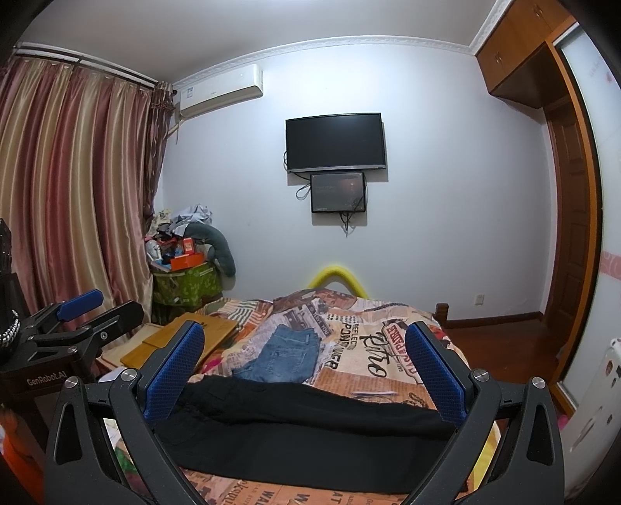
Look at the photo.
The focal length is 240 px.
**depth check: the spot at 228,100 vs the spot at 495,338, which is farther
1. the spot at 228,100
2. the spot at 495,338**
1.

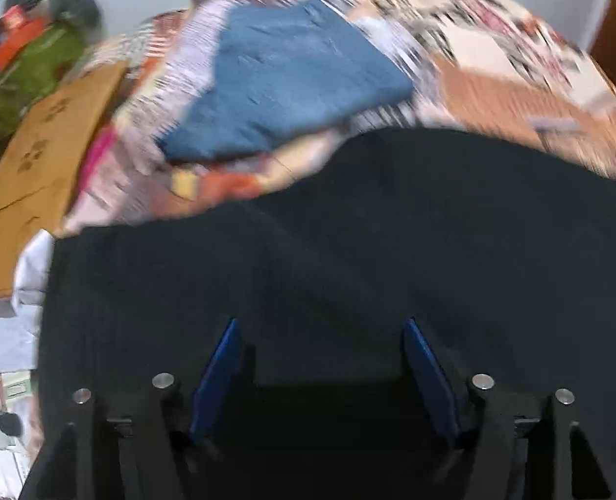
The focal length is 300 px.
**depth check: the spot at 177,157 vs the spot at 193,30, which is farther
1. the spot at 193,30
2. the spot at 177,157**
1.

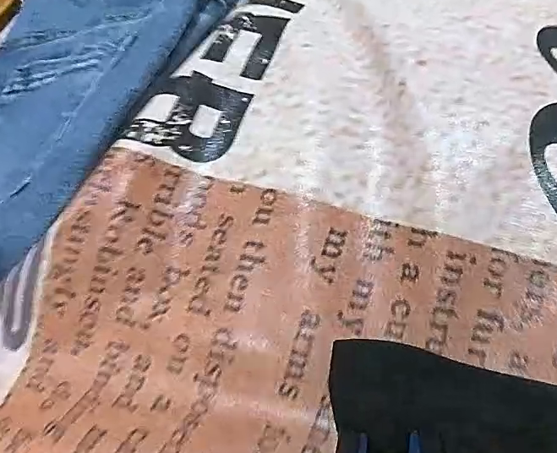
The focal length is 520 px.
**depth check: the spot at 61,47 vs the spot at 300,321, which is farther
1. the spot at 61,47
2. the spot at 300,321**
1.

